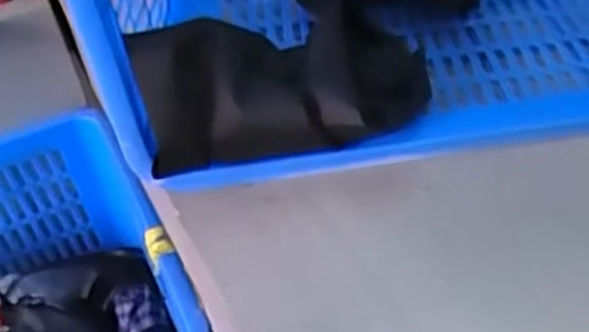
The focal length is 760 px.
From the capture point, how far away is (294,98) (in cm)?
55.9

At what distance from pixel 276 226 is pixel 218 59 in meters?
0.13

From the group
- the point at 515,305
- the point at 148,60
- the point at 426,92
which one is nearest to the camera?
the point at 515,305

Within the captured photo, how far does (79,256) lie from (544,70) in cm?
65.1

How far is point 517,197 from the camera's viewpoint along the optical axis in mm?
540

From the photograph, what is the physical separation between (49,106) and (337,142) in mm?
439

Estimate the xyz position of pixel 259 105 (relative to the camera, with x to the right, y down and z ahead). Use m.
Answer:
(-0.024, -0.044, 0.561)

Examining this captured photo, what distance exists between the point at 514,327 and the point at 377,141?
18.2 cm

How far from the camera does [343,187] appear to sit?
1.884 ft

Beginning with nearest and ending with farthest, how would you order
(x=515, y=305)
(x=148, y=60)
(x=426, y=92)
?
1. (x=515, y=305)
2. (x=148, y=60)
3. (x=426, y=92)

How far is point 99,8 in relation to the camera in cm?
52.0

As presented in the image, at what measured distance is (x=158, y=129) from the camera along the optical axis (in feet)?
1.87

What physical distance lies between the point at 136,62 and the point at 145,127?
0.05 m

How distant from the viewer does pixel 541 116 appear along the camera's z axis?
59.7 cm

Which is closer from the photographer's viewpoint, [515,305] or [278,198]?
[515,305]

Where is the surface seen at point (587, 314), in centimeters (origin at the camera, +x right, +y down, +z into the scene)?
(18.7, 9.5, 47.2)

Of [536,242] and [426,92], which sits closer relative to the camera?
[536,242]

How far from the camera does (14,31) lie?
2.742ft

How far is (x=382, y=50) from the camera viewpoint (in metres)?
0.64

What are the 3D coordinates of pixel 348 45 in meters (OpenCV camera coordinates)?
(0.044, -0.096, 0.611)

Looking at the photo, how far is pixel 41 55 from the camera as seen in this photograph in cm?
85.6

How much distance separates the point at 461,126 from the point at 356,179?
9.8 cm
